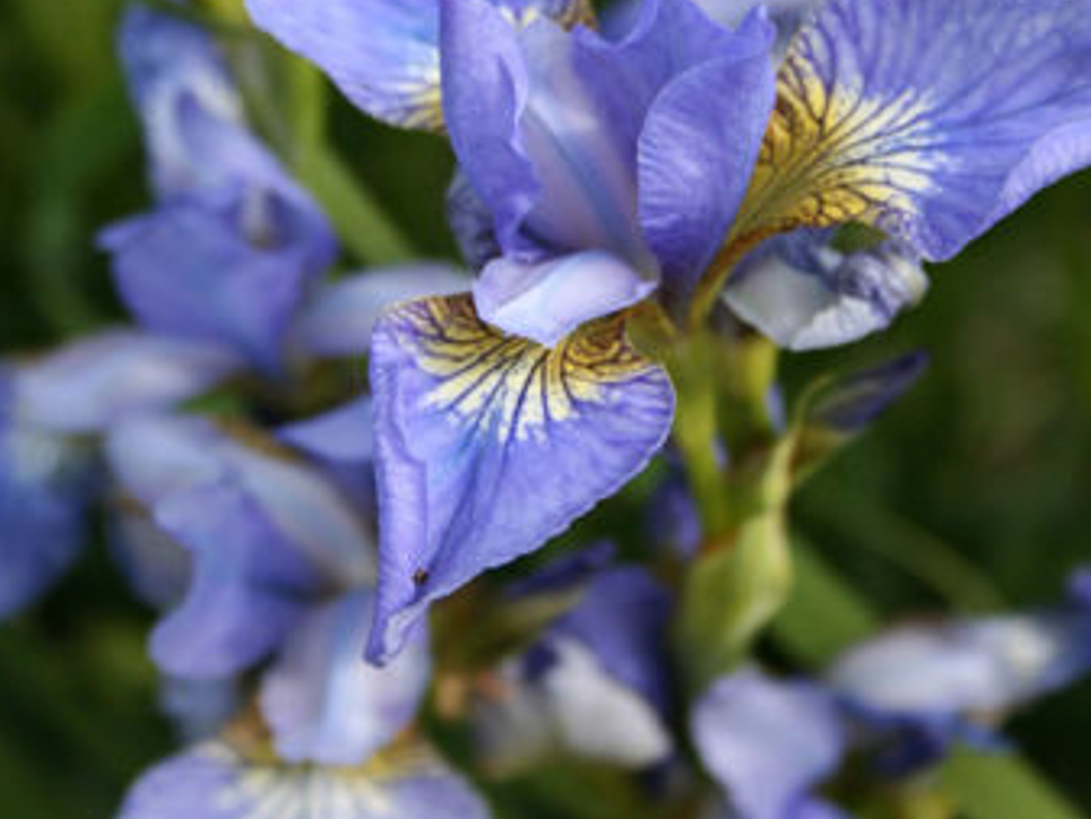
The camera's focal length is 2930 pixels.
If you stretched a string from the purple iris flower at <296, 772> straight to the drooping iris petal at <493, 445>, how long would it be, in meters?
0.086 m
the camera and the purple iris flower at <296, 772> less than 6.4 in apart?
no
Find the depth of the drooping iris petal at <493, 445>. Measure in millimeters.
287 mm
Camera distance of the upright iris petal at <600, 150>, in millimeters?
315 mm
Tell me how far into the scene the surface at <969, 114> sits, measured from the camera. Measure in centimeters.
29.8 cm
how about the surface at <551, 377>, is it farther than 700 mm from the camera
no
